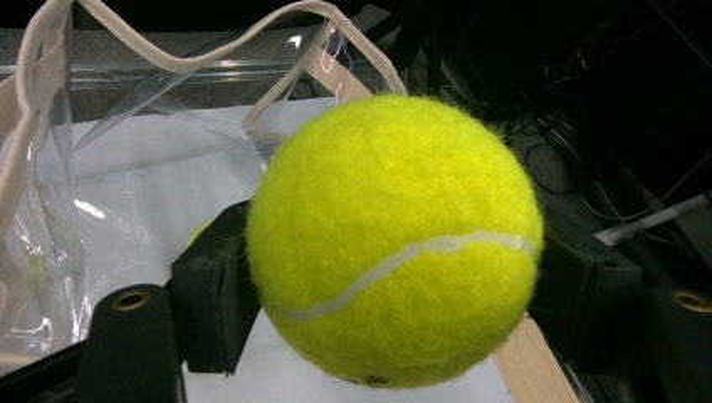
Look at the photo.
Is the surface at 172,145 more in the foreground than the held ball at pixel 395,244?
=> nope
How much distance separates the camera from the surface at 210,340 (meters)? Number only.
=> 0.070
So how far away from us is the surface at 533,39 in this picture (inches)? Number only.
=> 51.0
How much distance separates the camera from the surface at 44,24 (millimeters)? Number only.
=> 180
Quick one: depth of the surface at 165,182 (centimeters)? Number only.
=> 36.3
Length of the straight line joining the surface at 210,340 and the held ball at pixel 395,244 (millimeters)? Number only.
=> 41
